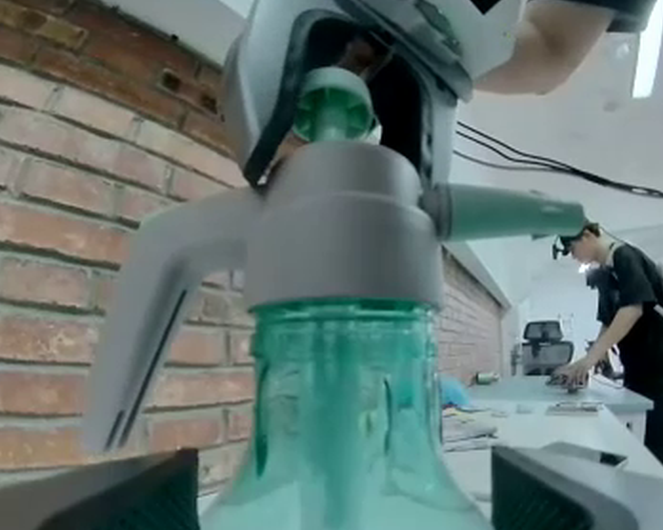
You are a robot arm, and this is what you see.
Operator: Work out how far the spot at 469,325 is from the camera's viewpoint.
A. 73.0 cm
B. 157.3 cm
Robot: B
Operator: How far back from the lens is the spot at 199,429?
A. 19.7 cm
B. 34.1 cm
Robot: B
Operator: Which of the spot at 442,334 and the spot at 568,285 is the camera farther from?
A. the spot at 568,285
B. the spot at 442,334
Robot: A
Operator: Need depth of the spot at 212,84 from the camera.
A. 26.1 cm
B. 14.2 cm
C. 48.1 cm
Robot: C
